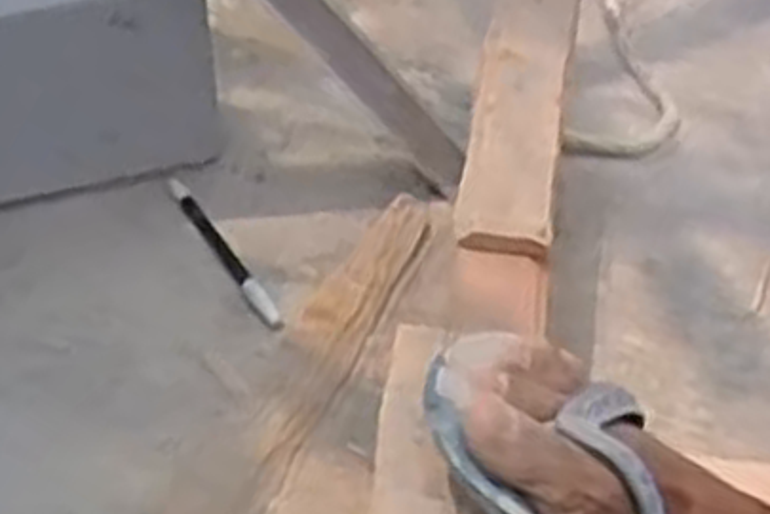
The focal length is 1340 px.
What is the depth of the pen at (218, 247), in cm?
84.9
